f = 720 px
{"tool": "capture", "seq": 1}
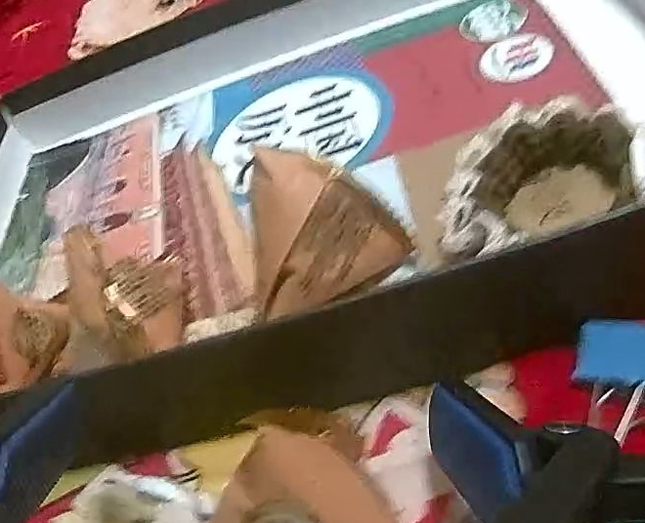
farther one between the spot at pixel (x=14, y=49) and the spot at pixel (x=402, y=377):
spot at pixel (x=14, y=49)
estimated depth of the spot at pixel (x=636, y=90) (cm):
24.8
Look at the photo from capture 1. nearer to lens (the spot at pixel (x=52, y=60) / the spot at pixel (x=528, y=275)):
spot at pixel (x=528, y=275)
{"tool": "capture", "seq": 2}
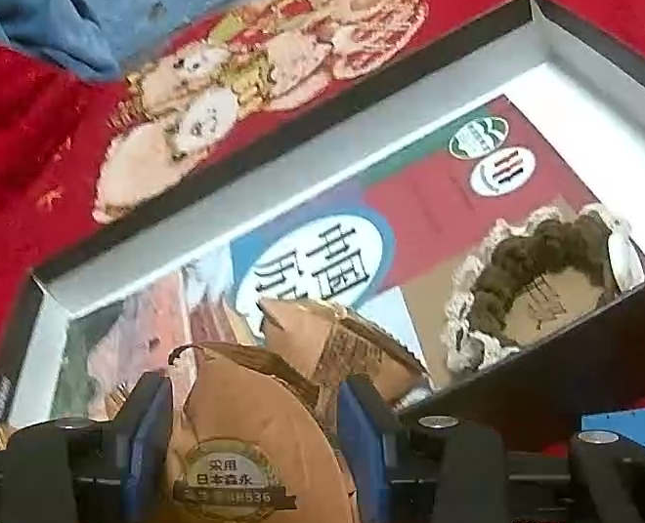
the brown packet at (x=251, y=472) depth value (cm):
11.9
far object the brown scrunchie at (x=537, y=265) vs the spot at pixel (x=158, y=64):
spot at pixel (x=158, y=64)
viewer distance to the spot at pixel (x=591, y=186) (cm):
27.4
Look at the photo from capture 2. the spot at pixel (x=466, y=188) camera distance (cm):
31.5
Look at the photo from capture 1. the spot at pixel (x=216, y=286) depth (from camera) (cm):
25.3
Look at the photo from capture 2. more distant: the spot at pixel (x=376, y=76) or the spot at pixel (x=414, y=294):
spot at pixel (x=376, y=76)
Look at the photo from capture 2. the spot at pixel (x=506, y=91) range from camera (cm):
35.4
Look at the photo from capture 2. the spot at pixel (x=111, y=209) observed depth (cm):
52.6
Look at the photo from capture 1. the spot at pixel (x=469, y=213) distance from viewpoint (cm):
21.5
